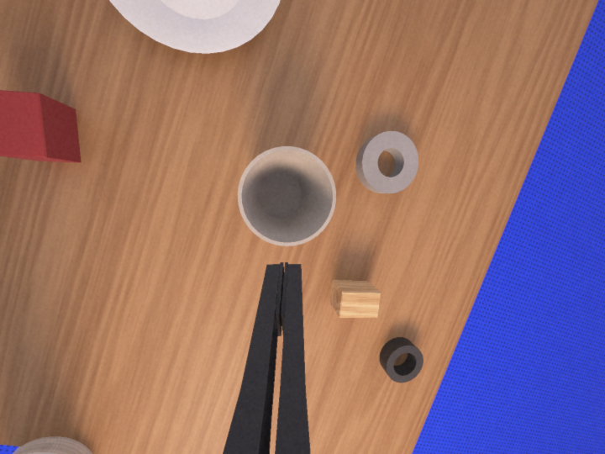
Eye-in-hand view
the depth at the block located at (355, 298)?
280 mm
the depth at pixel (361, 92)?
286 mm
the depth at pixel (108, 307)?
271 mm
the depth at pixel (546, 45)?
320 mm
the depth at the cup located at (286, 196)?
284 mm
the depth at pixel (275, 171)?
272 mm
